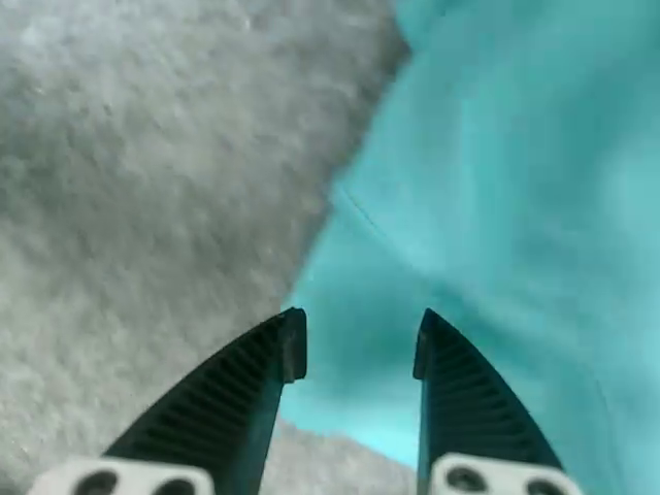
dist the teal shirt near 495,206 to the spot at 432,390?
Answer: 5.7 centimetres
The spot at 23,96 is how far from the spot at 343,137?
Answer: 8.1 centimetres
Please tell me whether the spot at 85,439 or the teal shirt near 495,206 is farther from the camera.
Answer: the spot at 85,439
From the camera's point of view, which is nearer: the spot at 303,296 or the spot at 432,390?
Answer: the spot at 432,390
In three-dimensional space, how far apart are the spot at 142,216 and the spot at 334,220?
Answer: 5.3 centimetres
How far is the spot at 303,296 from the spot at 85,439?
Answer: 9.7 centimetres
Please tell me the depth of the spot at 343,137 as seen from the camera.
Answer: 12.1 centimetres
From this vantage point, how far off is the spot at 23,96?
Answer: 11.6 centimetres
